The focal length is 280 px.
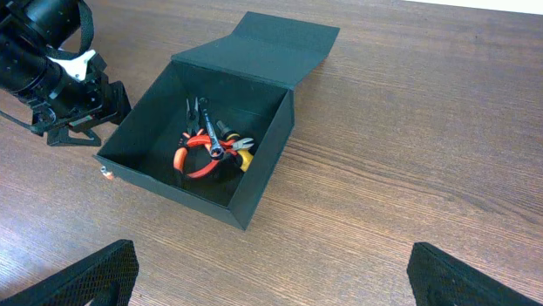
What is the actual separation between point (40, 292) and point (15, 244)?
0.463m

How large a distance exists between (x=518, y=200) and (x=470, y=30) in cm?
32.9

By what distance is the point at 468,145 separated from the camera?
0.400m

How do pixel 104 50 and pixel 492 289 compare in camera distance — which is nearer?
pixel 492 289

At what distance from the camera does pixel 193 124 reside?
44.9 cm

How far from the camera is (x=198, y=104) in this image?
0.472 metres

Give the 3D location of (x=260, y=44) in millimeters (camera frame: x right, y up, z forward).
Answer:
(-21, 204, 531)

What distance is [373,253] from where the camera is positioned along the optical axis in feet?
1.118

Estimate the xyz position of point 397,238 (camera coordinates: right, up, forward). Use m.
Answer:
(0.155, -0.105, 0.347)

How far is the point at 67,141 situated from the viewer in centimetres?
38.7

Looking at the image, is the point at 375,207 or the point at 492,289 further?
the point at 375,207

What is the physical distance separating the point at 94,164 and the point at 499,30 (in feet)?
2.422

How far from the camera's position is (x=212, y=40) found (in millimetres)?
567

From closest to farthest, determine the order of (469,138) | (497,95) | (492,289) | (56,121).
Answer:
1. (492,289)
2. (56,121)
3. (469,138)
4. (497,95)

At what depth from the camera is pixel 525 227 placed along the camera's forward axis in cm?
33.8

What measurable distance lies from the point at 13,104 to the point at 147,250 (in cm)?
42.8

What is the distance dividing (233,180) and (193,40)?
13.13 inches

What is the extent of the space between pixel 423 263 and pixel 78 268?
0.097 m

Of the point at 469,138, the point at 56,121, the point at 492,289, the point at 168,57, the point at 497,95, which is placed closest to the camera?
the point at 492,289

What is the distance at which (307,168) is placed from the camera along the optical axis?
40.5 cm

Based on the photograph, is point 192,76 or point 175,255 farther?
point 192,76

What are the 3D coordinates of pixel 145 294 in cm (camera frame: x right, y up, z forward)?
(-15.5, -17.3, 34.4)

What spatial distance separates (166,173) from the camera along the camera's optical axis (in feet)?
1.377
